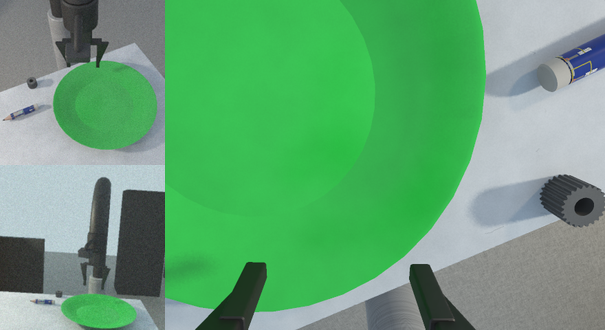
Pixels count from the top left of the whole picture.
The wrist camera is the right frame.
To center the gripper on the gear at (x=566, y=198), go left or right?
Right
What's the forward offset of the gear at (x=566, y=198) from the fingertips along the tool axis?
~1.8 in
